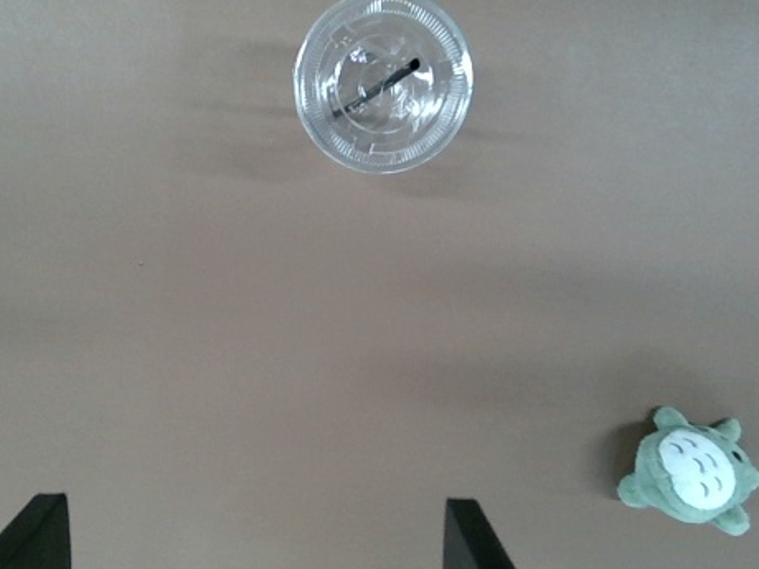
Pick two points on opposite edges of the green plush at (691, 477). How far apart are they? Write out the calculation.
Actual size ≈ 7.7 cm
Opposite edges: (680, 519), (705, 427)
Apparent size = √((705 - 680)² + (519 - 427)²) = 95 px
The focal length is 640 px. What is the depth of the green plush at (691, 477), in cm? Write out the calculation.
Depth = focal length × actual size / apparent size = 640 × 7.7 / 95 = 51.9 cm
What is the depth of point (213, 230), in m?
0.51
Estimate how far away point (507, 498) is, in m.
0.57
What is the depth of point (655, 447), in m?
0.52
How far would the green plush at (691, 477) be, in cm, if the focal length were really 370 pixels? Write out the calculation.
Depth = focal length × actual size / apparent size = 370 × 7.7 / 95 = 30.0 cm
